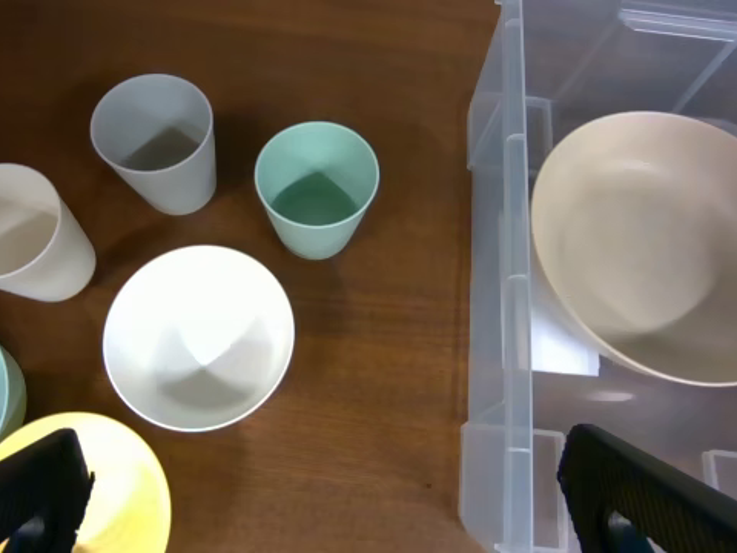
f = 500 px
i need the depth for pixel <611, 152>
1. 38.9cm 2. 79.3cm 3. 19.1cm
1
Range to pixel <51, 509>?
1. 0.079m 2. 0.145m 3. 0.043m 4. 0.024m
1
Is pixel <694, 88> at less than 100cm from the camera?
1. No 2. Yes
2
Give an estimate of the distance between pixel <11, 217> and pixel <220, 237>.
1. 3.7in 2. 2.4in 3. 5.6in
3
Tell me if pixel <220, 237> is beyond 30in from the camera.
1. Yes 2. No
2
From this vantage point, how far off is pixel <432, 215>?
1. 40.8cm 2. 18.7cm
1
